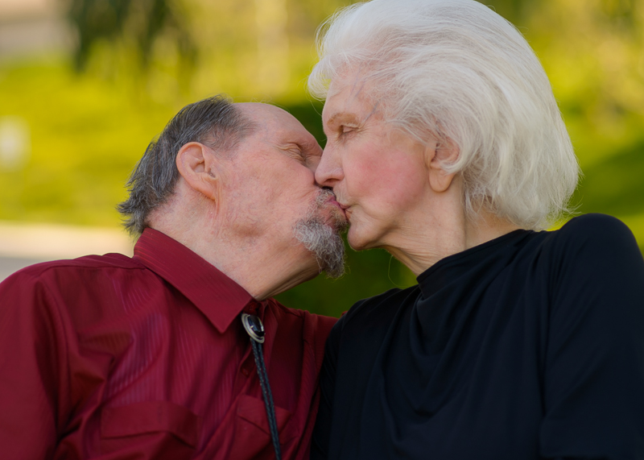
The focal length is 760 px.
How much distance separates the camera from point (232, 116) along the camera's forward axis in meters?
2.19

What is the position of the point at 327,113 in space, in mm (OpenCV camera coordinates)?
(14, -307, 1999)

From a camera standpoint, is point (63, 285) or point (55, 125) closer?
point (63, 285)

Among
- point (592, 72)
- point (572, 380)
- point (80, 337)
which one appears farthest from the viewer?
point (592, 72)

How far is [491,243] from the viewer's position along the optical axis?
1.87 metres

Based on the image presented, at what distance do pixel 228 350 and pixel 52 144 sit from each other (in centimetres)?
2092

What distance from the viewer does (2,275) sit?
12381 mm

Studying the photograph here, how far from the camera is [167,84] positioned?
554 cm

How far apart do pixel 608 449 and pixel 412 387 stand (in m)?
0.54

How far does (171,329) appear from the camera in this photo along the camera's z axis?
1.83 m

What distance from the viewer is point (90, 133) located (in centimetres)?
2106

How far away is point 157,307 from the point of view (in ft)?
6.10

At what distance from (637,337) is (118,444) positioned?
1123 mm

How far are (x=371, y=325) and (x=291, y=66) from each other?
1344 cm

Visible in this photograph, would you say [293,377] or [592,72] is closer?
[293,377]

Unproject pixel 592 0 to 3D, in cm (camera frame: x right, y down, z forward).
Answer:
(252, -213, 709)

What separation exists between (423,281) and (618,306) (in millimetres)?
557

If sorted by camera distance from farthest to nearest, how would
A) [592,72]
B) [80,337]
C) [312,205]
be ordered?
[592,72] > [312,205] > [80,337]

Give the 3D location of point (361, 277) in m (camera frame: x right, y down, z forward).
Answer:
(0.25, 0.30, 4.84)

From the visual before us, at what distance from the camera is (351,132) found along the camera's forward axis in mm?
1966

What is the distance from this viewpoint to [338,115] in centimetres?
196

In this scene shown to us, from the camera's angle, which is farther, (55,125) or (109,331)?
(55,125)

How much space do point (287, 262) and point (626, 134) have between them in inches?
612
